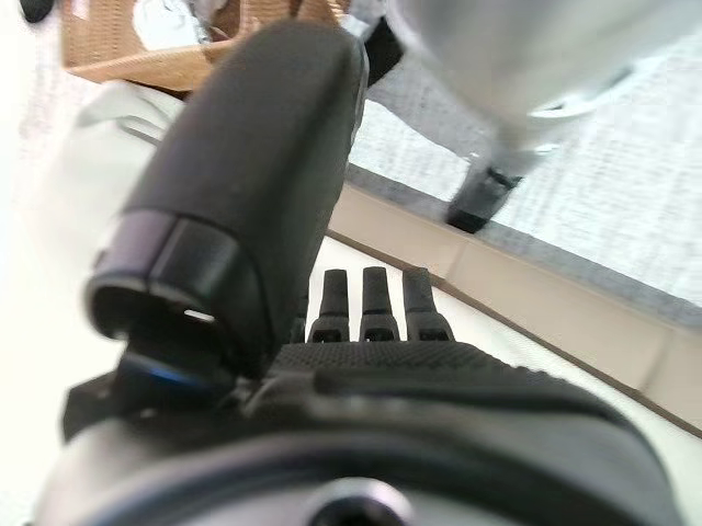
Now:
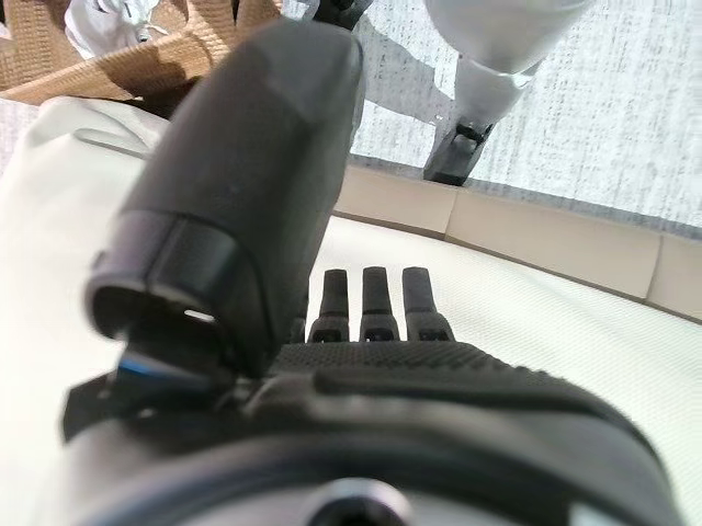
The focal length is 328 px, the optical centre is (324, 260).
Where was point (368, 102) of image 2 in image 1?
[407, 127]
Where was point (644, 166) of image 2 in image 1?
[683, 244]
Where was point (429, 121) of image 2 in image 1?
[464, 156]
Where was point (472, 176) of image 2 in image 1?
[495, 220]
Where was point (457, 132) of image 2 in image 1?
[489, 173]
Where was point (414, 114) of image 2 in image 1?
[450, 147]
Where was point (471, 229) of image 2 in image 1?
[470, 281]
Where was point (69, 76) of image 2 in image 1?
[129, 63]
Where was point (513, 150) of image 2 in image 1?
[544, 202]
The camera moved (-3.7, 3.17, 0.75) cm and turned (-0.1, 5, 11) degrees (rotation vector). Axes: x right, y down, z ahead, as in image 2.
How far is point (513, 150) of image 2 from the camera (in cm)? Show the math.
In image 1: (544, 202)
Lens distortion: small
Corrected for the turn = (544, 202) rotated by (0.1, -5, -11) degrees = (491, 168)
Shift in x = 491 - 513 = -22 px
Pixels from centre = 491 - 324 = 167 px
Depth = (focal length * move right - pixels from centre * move ahead) / shift = (328 * (-3.7) - 167 * 0.75) / (-22) = (-1213.6 - 125.25) / (-22) = -1338.85 / (-22) = 60.9 cm
